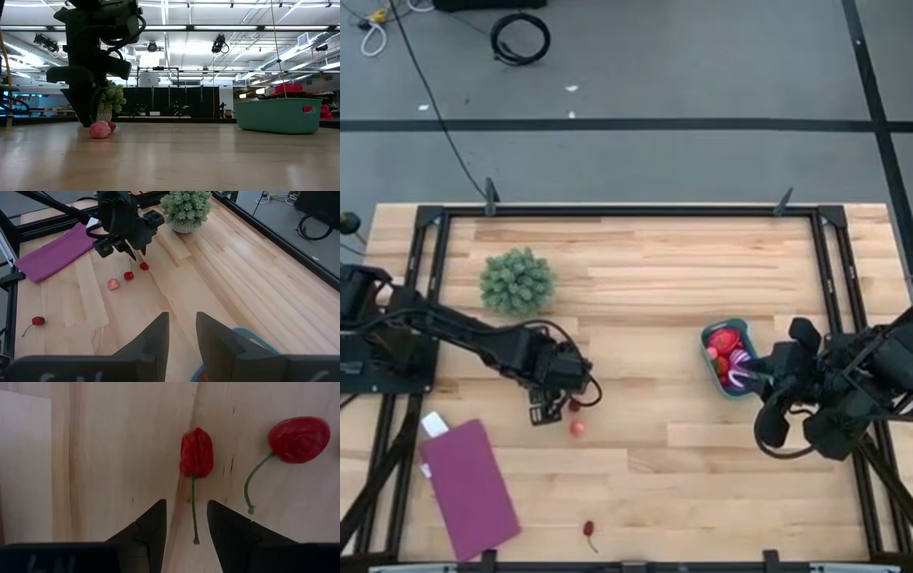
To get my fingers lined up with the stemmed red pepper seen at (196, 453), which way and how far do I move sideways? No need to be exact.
Right by 5 mm
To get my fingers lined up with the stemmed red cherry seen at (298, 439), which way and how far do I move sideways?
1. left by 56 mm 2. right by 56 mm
2
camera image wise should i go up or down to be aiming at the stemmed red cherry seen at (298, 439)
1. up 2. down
1
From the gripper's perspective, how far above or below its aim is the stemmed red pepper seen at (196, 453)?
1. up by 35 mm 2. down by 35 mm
1
